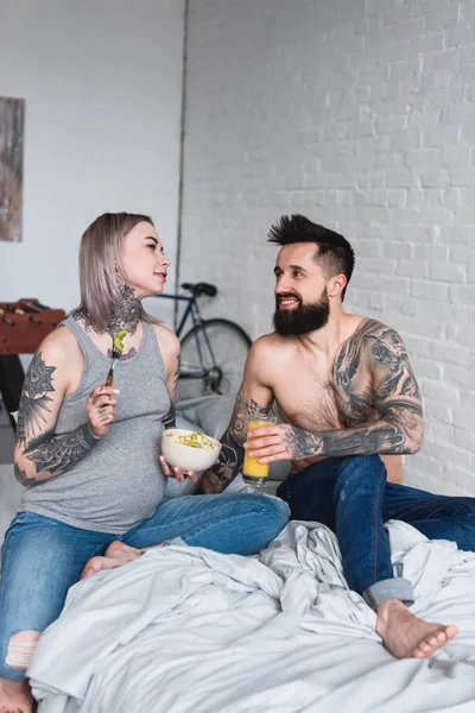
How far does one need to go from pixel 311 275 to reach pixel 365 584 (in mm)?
965

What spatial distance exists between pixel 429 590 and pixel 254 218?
3.57 metres

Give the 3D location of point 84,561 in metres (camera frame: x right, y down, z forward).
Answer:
(-0.35, 0.47, 2.09)

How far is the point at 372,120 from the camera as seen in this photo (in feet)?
13.8

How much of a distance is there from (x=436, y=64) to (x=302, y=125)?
111 cm

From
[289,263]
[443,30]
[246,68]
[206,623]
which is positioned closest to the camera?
[206,623]

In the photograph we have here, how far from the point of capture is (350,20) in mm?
4336

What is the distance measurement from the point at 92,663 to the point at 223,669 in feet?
0.88

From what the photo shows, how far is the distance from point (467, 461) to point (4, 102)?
350 centimetres

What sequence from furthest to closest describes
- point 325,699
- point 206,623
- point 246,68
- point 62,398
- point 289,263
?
point 246,68 → point 289,263 → point 62,398 → point 206,623 → point 325,699

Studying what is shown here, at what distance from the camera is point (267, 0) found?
5059 millimetres

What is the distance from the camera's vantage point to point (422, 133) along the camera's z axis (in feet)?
12.7

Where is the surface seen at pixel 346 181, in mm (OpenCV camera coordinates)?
(523, -843, 4410)

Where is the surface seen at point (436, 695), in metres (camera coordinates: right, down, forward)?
(0.34, 0.58, 1.58)

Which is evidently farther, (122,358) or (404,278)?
(404,278)

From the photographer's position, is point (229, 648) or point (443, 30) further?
point (443, 30)

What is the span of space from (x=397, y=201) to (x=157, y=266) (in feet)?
6.60

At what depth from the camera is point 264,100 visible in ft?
16.9

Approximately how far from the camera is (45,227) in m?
5.69

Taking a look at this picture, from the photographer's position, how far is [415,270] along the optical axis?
395 cm

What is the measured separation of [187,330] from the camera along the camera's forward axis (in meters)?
6.14

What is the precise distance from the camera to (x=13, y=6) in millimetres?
5422

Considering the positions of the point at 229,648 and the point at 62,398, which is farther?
the point at 62,398
